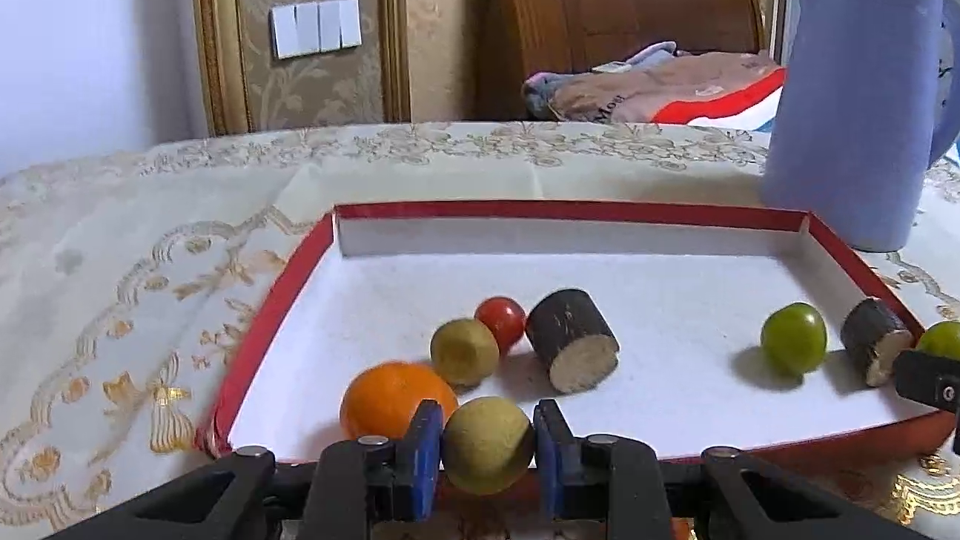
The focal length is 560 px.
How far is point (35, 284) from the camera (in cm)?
31.4
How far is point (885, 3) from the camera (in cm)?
29.3
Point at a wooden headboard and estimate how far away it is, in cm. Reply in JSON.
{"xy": [603, 2], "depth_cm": 134.8}
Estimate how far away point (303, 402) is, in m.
0.234
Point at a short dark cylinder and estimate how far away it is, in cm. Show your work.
Position in the image: (573, 350)
Endpoints: (546, 296), (597, 384)
Size in the image = sqrt((597 - 546)^2 + (384 - 296)^2) = 102 px
Physical size ≈ 4.5 cm
Distance from the camera = focal length * physical size / size in the image = 560 * 4.5 / 102 = 24.7 cm
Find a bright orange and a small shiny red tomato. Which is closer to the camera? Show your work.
Bright orange: at (396, 399), depth ≈ 19.0 cm
Small shiny red tomato: at (501, 320), depth ≈ 25.4 cm
Compare the depths: 19.0 < 25.4
Closer: bright orange
